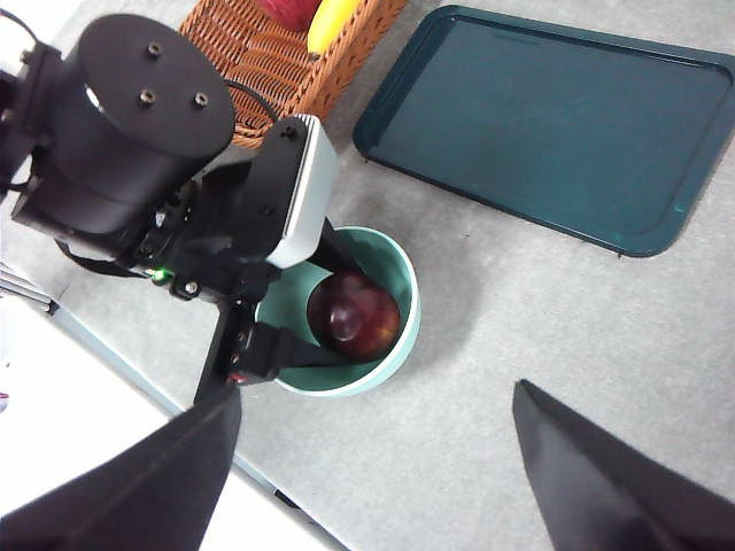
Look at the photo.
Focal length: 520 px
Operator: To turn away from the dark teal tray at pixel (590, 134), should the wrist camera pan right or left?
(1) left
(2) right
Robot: (1)
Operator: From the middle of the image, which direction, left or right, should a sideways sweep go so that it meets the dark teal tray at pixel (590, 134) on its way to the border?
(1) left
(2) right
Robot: (2)
